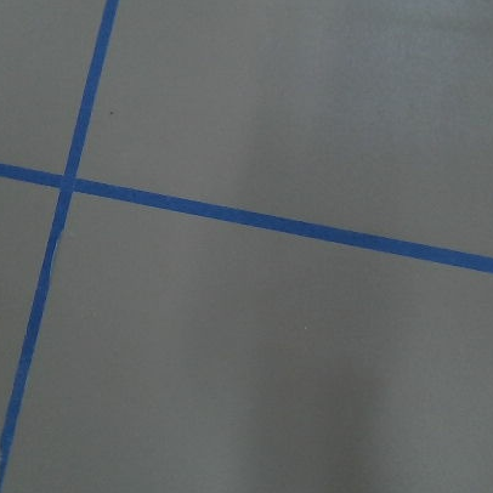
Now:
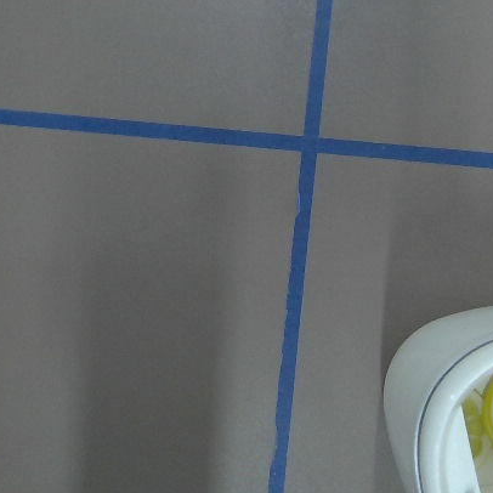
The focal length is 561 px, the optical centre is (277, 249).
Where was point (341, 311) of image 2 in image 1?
out of view
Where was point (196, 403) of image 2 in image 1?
out of view
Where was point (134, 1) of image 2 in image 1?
[476, 134]
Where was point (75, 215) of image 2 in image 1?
[398, 340]
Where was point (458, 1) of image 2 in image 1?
out of view
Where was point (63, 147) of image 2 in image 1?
[391, 271]
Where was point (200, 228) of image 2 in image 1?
out of view
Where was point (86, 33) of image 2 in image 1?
[425, 161]
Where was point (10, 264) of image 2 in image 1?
[327, 379]
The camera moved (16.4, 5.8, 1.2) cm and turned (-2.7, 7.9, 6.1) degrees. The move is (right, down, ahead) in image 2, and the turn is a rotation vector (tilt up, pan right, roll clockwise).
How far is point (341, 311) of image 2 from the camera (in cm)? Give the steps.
In image 1: out of view, so can't triangulate
Depth ≈ 36.0 cm
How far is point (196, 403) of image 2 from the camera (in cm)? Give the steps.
In image 1: out of view, so can't triangulate
Depth ≈ 36.2 cm
